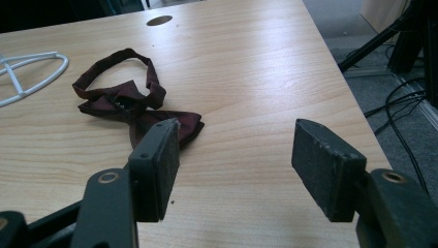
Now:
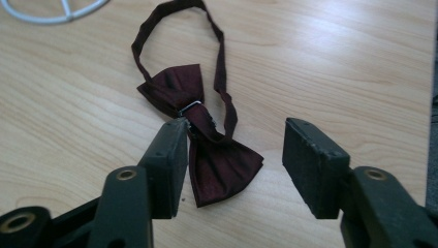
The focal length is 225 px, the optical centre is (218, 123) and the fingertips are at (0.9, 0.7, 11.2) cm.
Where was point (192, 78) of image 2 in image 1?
[128, 89]
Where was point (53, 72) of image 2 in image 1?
[3, 133]
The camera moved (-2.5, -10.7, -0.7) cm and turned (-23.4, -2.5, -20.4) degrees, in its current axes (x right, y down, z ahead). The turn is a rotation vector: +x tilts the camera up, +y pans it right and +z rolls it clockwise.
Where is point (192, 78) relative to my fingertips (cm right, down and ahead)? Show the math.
In image 1: (128, 89)
Lens distortion: small
With the camera's turn undone = (128, 89) rotated by (23.4, 2.5, 20.4) degrees = (161, -50)
Disparity in y = -50 - 78 = -128 px
Pixels from centre = -50 - 123 = -173 px
Depth = (focal length * move down - pixels from centre * move ahead) / disparity = (225 * (-10.7) - (-173) * (-0.7)) / (-128) = (-2407.5 - 121.1) / (-128) = -2528.6 / (-128) = 19.8 cm
Right of the camera = (x - centre x) * depth / focal length = (192 - 218) * 19.8 / 225 = -2.3 cm
Down from the camera = (y - centre y) * depth / focal length = (78 - 123) * 19.8 / 225 = -4.0 cm
Offset = (right, down, depth) - fingertips = (-2.3, -4.0, 19.8) - (0.9, 0.7, 11.2) = (-3.2, -4.7, 8.6) cm
Would closing now pinch that exact spot? no
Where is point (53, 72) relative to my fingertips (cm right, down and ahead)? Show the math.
In image 1: (3, 133)
Lens distortion: small
With the camera's turn undone = (3, 133) rotated by (23.4, 2.5, 20.4) degrees = (20, -44)
Disparity in y = -44 - 72 = -116 px
Pixels from centre = -44 - 123 = -167 px
Depth = (focal length * move down - pixels from centre * move ahead) / disparity = (225 * (-10.7) - (-167) * (-0.7)) / (-116) = (-2407.5 - 116.9) / (-116) = -2524.4 / (-116) = 21.8 cm
Right of the camera ≈ -16.2 cm
Down from the camera ≈ -5.0 cm
Offset = (right, down, depth) - fingertips = (-16.2, -5.0, 21.8) - (0.9, 0.7, 11.2) = (-17.1, -5.7, 10.6) cm
Would closing now pinch that exact spot? no
